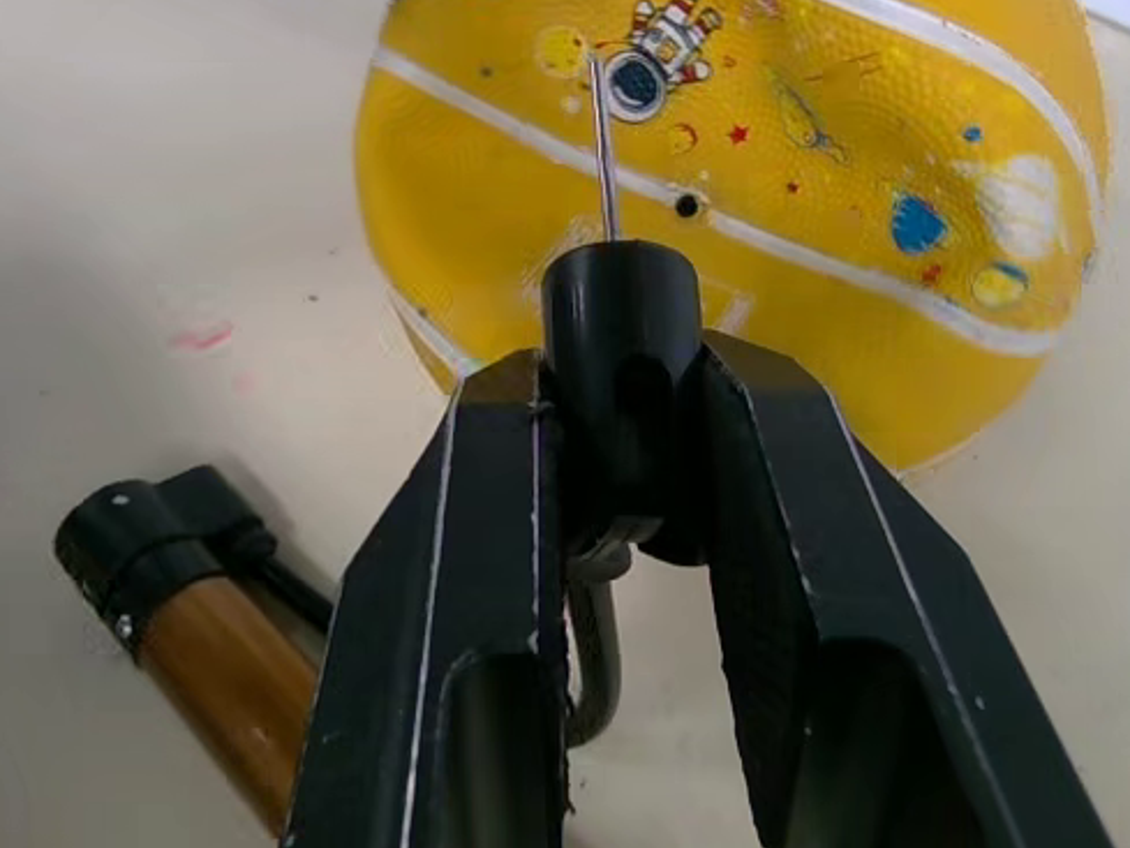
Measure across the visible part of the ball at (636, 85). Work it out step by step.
Real size: about 15.8 cm
Endpoints: (383, 38), (1105, 172)
Apparent size = sqrt((1105 - 383)^2 + (172 - 38)^2) = 734 px
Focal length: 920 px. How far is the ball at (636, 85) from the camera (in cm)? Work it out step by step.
Distance = focal length * real size / apparent size = 920 * 15.8 / 734 = 19.8 cm
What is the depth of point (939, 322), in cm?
17.5
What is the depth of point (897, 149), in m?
0.184
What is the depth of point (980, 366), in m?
0.171
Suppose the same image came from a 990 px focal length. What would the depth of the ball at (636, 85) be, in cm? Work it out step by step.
Distance = focal length * real size / apparent size = 990 * 15.8 / 734 = 21.3 cm
